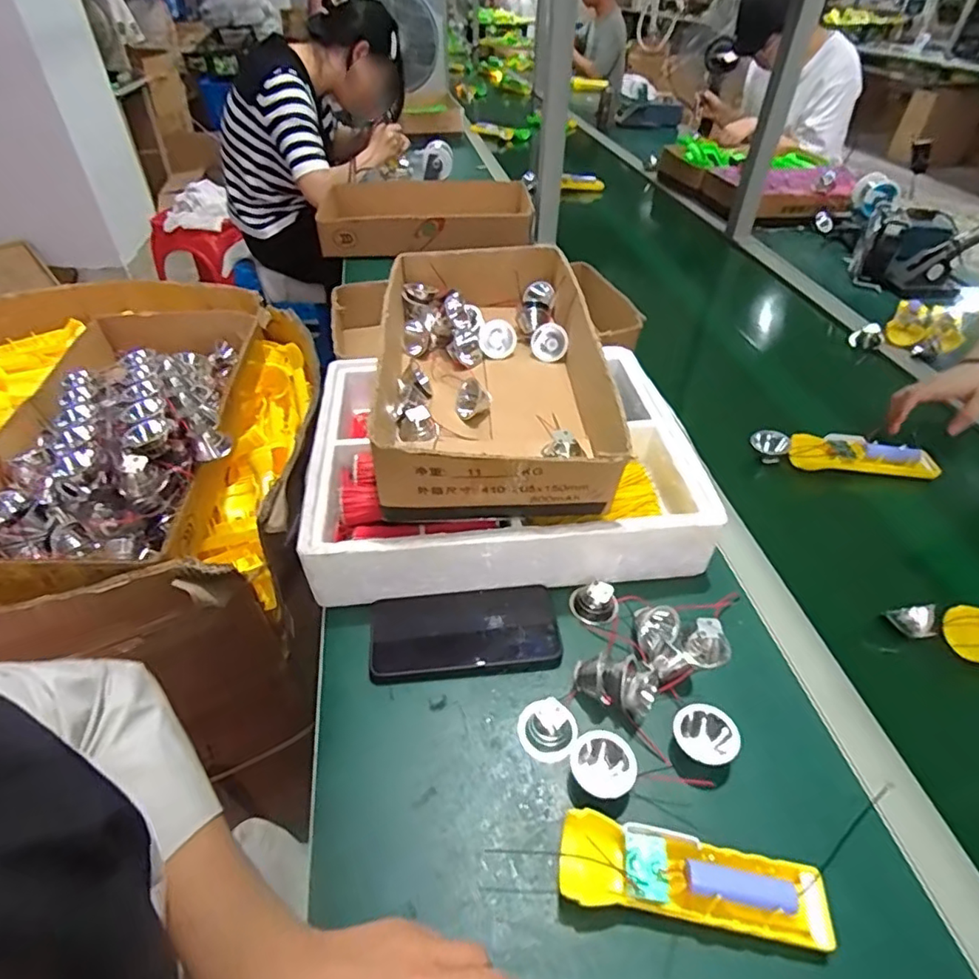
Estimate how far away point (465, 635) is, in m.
0.504
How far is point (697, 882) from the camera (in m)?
0.351
